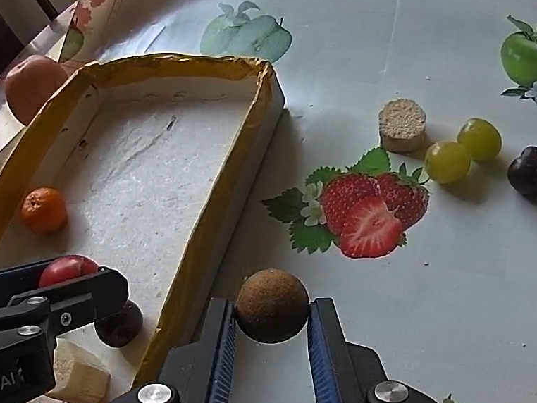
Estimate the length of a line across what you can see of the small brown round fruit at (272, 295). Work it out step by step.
Physical size ~ 2.1 cm
Edges: (272, 269), (272, 342)
Apparent size = 342 - 269 = 73 px
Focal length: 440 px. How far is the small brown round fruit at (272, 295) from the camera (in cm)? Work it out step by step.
Distance = focal length * physical size / apparent size = 440 * 2.1 / 73 = 12.7 cm
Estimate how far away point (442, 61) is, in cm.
27.6
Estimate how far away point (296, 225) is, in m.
0.247
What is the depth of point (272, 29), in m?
0.345
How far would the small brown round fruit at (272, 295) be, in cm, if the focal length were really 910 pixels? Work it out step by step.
Distance = focal length * physical size / apparent size = 910 * 2.1 / 73 = 26.2 cm
